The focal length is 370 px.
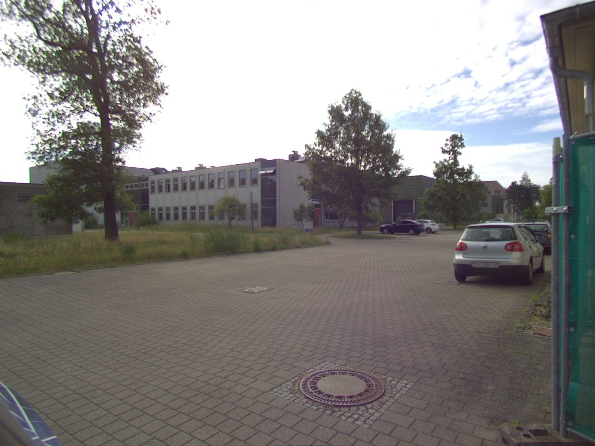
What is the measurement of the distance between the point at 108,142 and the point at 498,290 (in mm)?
18976

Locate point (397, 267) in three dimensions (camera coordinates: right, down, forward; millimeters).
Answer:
(3366, 1456, 12335)

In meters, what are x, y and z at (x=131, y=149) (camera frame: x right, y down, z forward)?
(-10.61, -4.53, 24.19)

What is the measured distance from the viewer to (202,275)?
35.7 ft

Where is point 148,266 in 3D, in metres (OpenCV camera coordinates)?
(-4.91, 1.39, 12.47)

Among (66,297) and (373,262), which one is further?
(373,262)

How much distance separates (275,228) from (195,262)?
23251 millimetres

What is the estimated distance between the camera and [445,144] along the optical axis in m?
53.8

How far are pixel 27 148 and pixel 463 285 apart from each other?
20.9 m

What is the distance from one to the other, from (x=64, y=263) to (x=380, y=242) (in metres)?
18.9

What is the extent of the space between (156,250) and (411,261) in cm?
1048

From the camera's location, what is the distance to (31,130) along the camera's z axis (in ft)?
70.2

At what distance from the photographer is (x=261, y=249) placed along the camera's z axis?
17.6 m

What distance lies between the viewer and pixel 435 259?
559 inches

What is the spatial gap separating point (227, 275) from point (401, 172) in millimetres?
22713

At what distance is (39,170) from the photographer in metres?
21.9

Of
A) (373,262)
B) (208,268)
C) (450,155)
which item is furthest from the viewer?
(450,155)

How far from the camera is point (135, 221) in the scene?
167 feet

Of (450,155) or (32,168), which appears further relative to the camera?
(450,155)

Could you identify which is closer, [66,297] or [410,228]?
[66,297]

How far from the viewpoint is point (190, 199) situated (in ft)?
167

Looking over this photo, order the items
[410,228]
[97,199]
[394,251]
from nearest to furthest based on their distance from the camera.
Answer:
[394,251] → [97,199] → [410,228]

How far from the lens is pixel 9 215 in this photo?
2657cm
